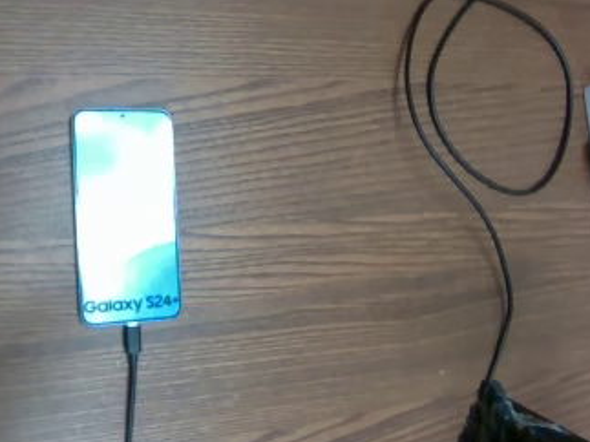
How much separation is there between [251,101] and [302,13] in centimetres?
9.5

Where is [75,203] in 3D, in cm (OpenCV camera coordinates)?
(-16.0, -1.3, 41.4)

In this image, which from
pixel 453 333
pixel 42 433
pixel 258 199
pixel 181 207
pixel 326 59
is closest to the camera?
pixel 42 433

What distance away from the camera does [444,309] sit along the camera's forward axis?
566mm

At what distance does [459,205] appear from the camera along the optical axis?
58.0 centimetres

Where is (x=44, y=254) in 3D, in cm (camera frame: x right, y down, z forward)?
(-18.0, 2.5, 40.6)

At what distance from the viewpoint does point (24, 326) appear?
0.397 m

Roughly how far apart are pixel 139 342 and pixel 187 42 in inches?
9.38

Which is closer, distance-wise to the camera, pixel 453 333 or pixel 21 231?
pixel 21 231

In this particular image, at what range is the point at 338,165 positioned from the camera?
524 millimetres

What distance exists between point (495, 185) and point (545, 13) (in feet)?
0.635

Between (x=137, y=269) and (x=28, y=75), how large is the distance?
16.4 cm

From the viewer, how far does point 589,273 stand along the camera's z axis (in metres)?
0.649

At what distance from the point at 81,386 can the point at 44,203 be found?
13.6 centimetres

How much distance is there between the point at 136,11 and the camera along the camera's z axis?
44.9 cm

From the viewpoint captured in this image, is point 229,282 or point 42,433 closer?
point 42,433

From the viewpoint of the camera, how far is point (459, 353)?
22.44 inches

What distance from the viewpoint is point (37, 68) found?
1.350 feet

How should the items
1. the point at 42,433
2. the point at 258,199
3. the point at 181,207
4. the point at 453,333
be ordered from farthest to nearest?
1. the point at 453,333
2. the point at 258,199
3. the point at 181,207
4. the point at 42,433

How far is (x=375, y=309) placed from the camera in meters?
0.531

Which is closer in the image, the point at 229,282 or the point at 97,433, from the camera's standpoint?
the point at 97,433

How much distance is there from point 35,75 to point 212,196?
163 mm

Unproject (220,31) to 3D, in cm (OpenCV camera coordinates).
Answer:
(-6.2, -15.5, 48.1)
